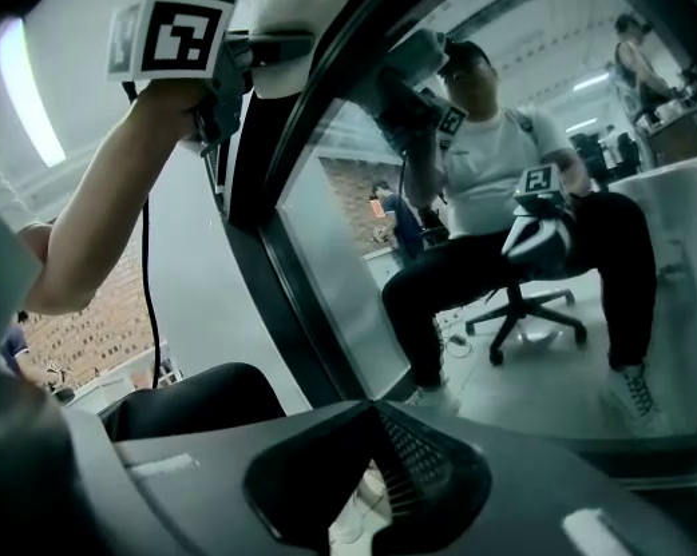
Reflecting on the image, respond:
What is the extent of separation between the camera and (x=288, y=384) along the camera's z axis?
22.71 inches

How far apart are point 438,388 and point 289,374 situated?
1.900 ft

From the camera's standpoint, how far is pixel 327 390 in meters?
0.618

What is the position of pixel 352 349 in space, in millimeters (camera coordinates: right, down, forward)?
(11, 253, 684)

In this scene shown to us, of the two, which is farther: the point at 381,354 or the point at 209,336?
the point at 381,354

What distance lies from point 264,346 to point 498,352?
922 millimetres

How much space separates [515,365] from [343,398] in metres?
0.678

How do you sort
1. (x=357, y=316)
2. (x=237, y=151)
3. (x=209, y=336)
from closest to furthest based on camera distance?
(x=237, y=151) < (x=209, y=336) < (x=357, y=316)

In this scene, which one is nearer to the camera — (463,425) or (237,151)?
(463,425)

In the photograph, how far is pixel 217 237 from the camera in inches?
22.73

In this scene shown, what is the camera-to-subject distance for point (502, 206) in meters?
0.476

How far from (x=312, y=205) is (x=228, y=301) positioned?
0.442 metres

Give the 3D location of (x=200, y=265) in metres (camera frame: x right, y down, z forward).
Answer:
(-0.438, -0.045, 0.537)

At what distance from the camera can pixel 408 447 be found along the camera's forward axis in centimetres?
6.8

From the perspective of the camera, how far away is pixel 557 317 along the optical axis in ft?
1.835

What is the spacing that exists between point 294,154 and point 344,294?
1.520ft

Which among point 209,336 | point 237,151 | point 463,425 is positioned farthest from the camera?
point 209,336

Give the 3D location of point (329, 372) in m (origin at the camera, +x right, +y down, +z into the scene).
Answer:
(-0.068, 0.315, 0.633)

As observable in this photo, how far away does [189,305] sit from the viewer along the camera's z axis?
498 millimetres

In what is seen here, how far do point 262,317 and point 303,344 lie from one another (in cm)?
15.1

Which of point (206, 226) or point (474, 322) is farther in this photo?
point (474, 322)

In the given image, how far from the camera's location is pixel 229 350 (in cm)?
52.3

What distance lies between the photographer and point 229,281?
0.569 metres
